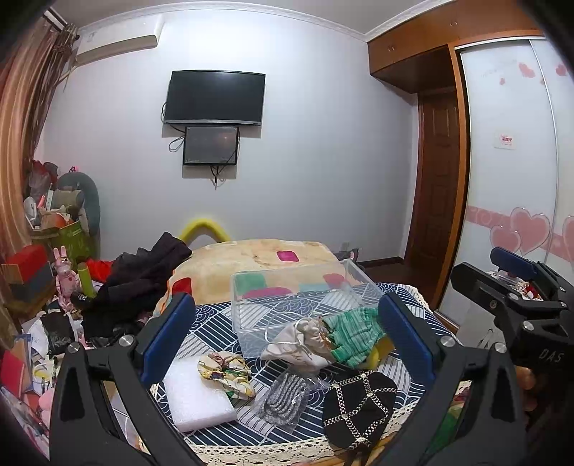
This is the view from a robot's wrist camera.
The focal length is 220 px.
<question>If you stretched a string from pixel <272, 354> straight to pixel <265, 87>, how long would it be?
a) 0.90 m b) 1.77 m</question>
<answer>b</answer>
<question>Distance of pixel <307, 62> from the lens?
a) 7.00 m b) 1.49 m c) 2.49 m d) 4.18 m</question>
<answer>b</answer>
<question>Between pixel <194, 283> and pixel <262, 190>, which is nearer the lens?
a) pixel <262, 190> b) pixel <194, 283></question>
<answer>b</answer>
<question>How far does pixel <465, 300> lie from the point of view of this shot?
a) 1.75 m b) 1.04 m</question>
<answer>b</answer>
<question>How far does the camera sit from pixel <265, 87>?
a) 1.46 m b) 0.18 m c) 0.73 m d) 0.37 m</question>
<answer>a</answer>
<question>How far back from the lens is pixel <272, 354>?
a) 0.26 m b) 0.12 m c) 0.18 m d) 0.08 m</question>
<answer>a</answer>
